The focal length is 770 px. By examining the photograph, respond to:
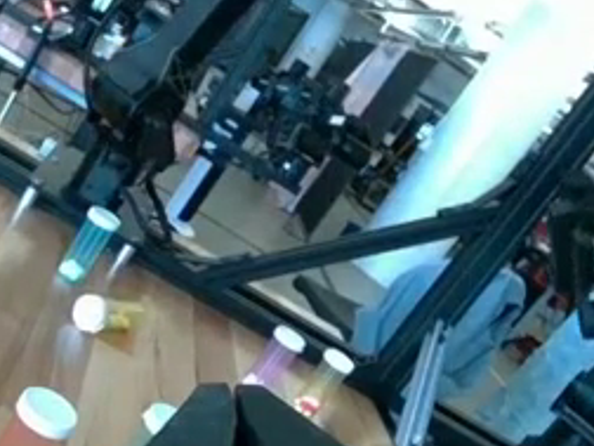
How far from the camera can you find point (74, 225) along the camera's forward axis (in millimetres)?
721

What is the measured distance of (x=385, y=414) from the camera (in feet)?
2.659

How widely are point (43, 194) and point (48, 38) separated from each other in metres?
1.180

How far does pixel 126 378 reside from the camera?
0.517 m

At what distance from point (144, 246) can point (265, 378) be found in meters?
0.196

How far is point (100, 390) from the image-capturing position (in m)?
0.480

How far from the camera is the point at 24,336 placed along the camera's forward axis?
48.1cm

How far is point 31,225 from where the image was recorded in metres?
0.658

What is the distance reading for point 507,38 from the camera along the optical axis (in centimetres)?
403.2

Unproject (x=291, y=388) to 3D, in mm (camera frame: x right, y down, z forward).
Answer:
(-7, 153, 703)

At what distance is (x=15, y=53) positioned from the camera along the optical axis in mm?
1789

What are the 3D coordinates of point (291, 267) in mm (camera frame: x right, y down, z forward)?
(-9, 46, 774)

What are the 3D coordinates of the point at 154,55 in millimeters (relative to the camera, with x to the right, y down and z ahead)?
(-132, -153, 702)

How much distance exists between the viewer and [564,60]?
3.933m

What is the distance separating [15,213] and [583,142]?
534 mm

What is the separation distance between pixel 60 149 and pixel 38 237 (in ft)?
0.566
